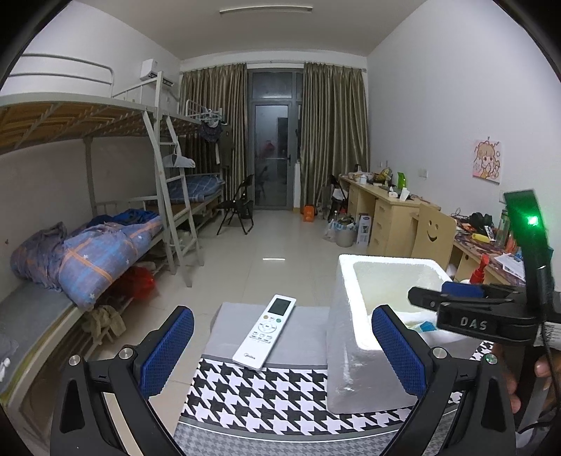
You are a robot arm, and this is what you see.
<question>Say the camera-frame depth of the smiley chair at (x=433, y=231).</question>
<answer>About 1.03 metres from the camera.</answer>
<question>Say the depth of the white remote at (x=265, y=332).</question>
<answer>About 0.36 metres from the camera.</answer>
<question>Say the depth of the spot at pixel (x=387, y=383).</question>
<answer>About 0.18 metres from the camera.</answer>
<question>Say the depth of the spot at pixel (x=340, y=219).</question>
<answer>About 2.55 metres from the camera.</answer>
